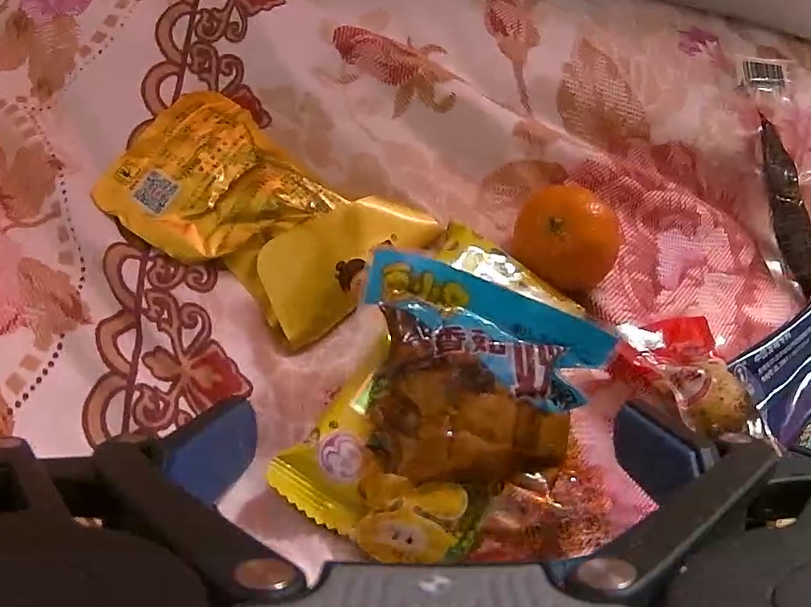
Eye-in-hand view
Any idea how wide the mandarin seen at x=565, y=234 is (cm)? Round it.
About 4 centimetres.
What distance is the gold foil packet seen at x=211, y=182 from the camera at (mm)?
About 179 millimetres.
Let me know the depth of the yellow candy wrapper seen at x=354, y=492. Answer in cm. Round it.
About 13 centimetres.
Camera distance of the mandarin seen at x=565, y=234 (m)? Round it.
About 0.19 metres.
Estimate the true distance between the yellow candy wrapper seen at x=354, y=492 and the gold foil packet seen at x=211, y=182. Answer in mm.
About 109 millimetres.
